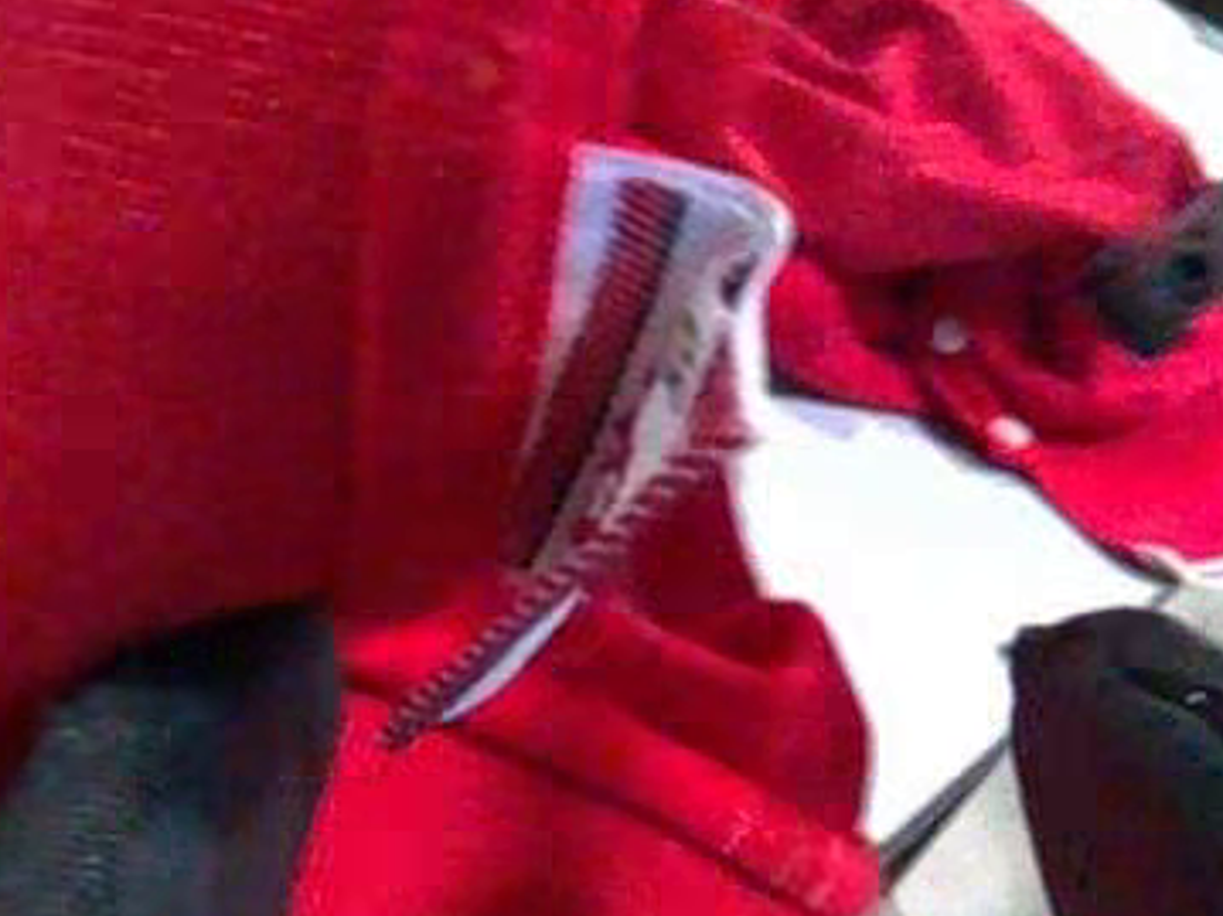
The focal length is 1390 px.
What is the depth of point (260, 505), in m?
0.078
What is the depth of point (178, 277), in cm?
7.1
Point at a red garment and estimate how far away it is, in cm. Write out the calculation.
Position in the image: (955, 158)
Edge pixels: (978, 448), (1150, 116)
Size in the image = sqrt((1150 - 978)^2 + (448 - 116)^2) = 374 px
True size ≈ 10.3 cm
Depth = focal length * true size / size in the image = 1390 * 10.3 / 374 = 38.3 cm
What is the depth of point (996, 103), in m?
0.372
